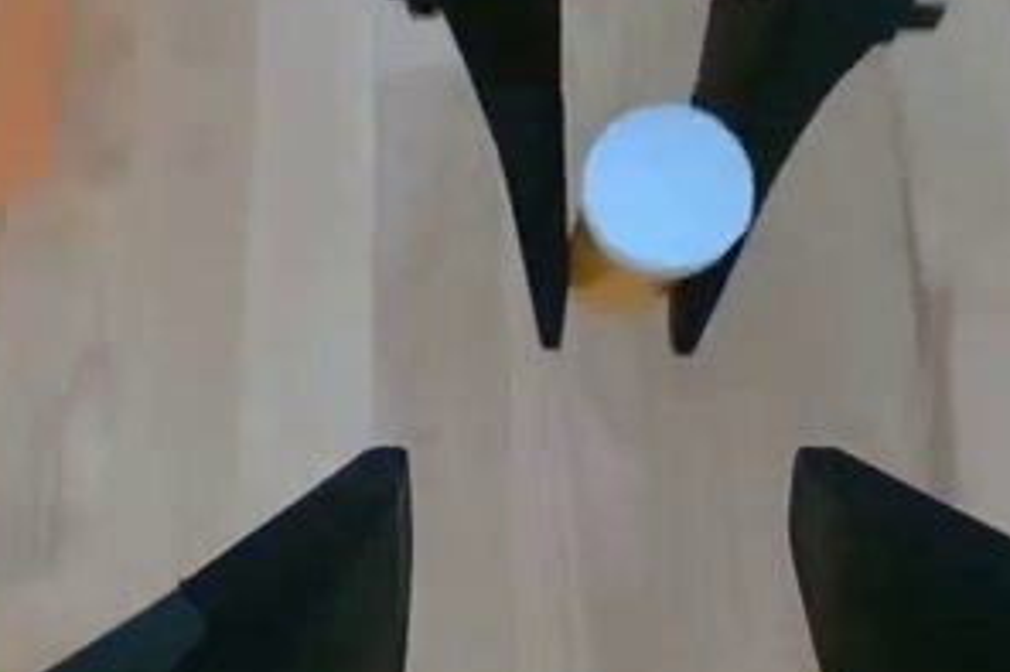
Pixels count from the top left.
Is a gripper opening of 5 cm too small to fit around the round white cap seen at [670, 185]?

No.

Is it left or right that the round white cap seen at [670, 185] needs to move in order to be horizontally centred in the image?

Left.

